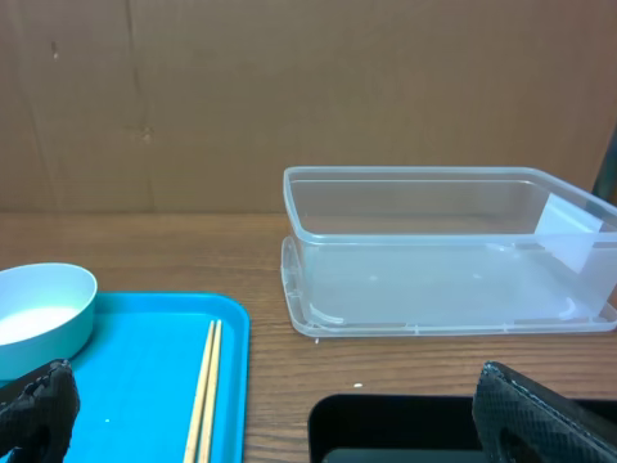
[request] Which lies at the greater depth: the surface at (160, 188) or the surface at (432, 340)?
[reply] surface at (160, 188)
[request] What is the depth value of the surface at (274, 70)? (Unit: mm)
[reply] 548
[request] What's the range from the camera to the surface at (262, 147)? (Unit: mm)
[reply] 593
